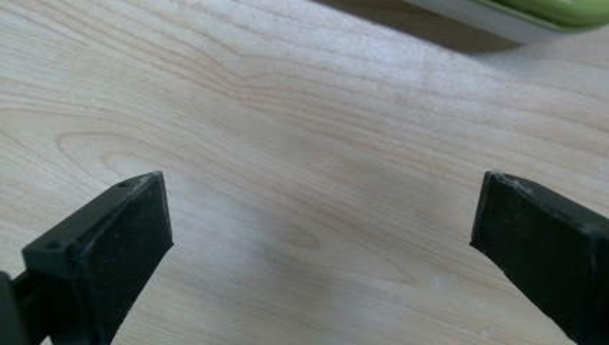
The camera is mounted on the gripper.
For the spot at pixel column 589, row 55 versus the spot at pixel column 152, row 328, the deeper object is the spot at pixel column 152, row 328.
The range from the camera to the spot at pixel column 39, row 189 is 14 centimetres.
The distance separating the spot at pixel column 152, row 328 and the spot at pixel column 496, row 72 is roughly 20 centimetres.
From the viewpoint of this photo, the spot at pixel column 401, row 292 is 15 centimetres away.
